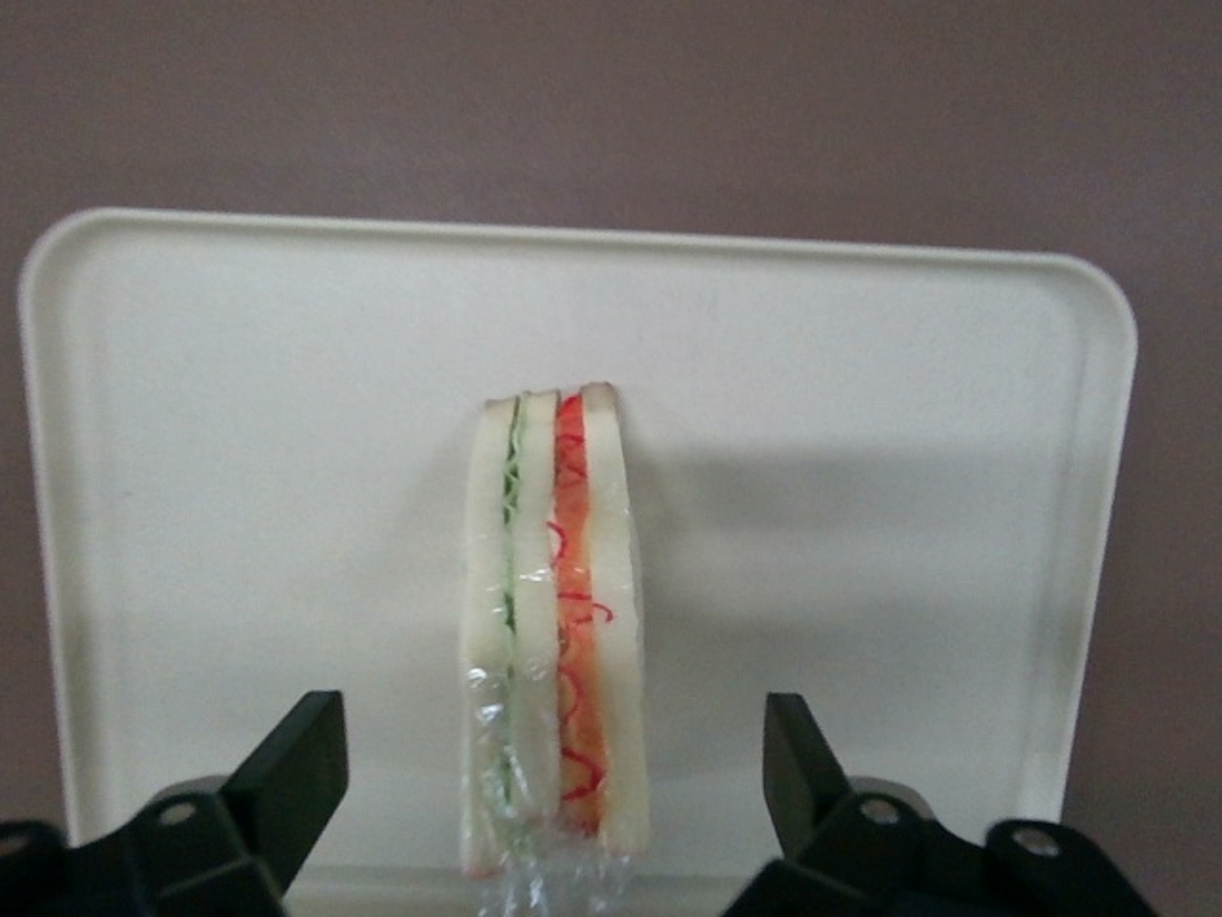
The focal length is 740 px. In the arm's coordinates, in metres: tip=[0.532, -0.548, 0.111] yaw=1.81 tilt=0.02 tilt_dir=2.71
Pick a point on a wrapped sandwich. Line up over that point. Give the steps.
Wrapped sandwich: pixel (552, 629)
Where the gripper would land: (567, 648)
Error right in the picture ≈ -0.004 m
Error up in the picture ≈ 0.005 m
Picture right, in the arm's axes = (cos(yaw), sin(yaw)) = (cos(1.81), sin(1.81)) = (-0.237, 0.972)
Picture up, in the arm's axes = (-sin(yaw), cos(yaw)) = (-0.972, -0.237)
Move = error right × picture right + error up × picture up = -0.004 × (-0.237, 0.972) + 0.005 × (-0.972, -0.237) = (-0.004, -0.005) m
Goal = tip + move = (0.532, -0.548) + (-0.004, -0.005) = (0.528, -0.553) m
Length of the move = √((-0.004)² + (-0.005)²) = 0.006 m
Lined up already (within 0.02 m)? 0.006 < 0.02, so yes
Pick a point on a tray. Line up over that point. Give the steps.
Tray: pixel (249, 480)
Where the gripper would land: (567, 648)
Error right in the picture ≈ -0.116 m
Error up in the picture ≈ 0.034 m
Picture right, in the arm's axes = (cos(yaw), sin(yaw)) = (cos(1.81), sin(1.81)) = (-0.237, 0.972)
Picture up, in the arm's axes = (-sin(yaw), cos(yaw)) = (-0.972, -0.237)
Move = error right × picture right + error up × picture up = -0.116 × (-0.237, 0.972) + 0.034 × (-0.972, -0.237) = (-0.006, -0.121) m
Goal = tip + move = (0.532, -0.548) + (-0.006, -0.121) = (0.526, -0.669) m
Length of the move = √((-0.006)² + (-0.121)²) = 0.121 m
Lined up already (within 0.02 m)? 0.121 ≥ 0.02, so no
